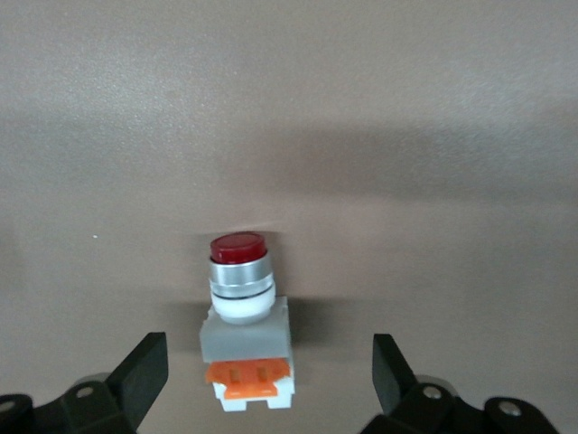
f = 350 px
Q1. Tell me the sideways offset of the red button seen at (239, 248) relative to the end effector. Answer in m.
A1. It's 0.011 metres left.

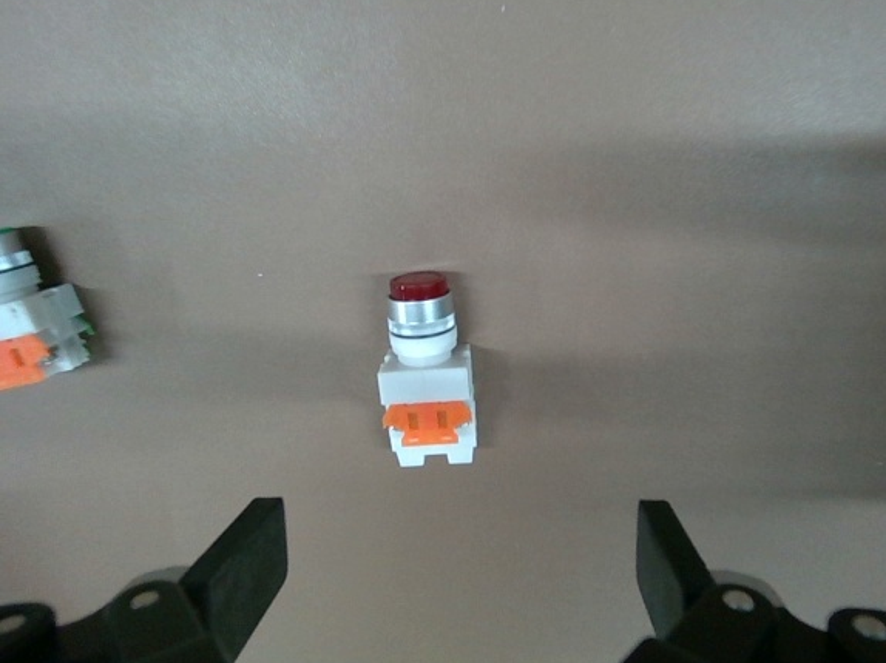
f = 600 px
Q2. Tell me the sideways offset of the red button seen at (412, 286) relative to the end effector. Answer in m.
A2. It's 0.024 metres left.

